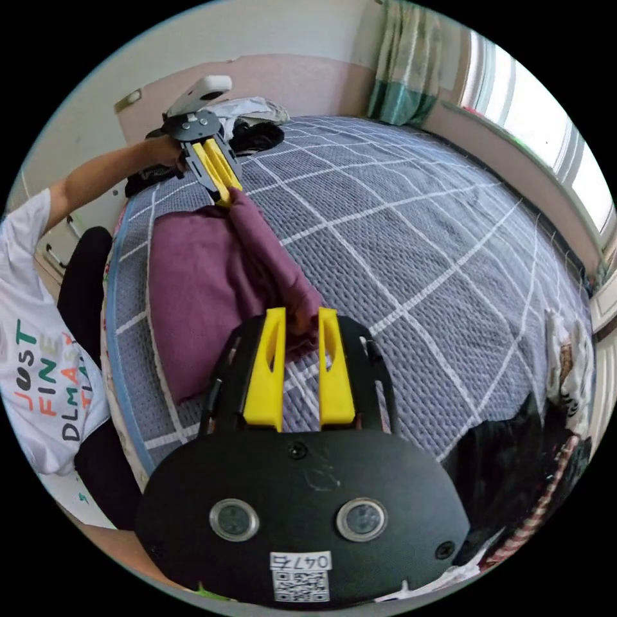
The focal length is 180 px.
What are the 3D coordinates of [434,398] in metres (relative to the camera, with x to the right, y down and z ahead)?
(0.159, 0.111, 0.183)

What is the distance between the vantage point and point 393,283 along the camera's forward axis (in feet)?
0.852

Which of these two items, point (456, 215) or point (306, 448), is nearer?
point (306, 448)

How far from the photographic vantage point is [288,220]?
1.015ft

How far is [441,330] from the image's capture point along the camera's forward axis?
0.222 meters

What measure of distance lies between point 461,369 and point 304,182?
48.9 centimetres

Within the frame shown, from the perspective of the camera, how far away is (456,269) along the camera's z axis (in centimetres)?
27.3

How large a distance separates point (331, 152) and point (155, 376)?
2.444 feet

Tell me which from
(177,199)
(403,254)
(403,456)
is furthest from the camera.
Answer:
(177,199)

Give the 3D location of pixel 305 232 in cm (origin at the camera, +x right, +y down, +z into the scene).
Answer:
(-0.8, -13.7, 29.7)

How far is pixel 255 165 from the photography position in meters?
0.416

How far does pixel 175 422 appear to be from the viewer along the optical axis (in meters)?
0.168

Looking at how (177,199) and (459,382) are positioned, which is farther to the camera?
(177,199)

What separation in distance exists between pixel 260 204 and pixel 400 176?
0.436 meters

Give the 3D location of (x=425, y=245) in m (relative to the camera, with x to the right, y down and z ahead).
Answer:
(0.227, -0.130, 0.298)

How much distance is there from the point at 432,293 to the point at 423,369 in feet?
0.413

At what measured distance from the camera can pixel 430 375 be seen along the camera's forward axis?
0.647 feet

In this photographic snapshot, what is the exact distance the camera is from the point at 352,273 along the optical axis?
10.39 inches

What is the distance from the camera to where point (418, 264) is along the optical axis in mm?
276

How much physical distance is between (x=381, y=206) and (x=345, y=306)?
0.268 meters

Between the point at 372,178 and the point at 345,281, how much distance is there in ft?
1.198

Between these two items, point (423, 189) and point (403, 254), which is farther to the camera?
point (423, 189)

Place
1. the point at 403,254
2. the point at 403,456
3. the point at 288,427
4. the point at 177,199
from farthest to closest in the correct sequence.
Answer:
the point at 177,199, the point at 403,254, the point at 288,427, the point at 403,456
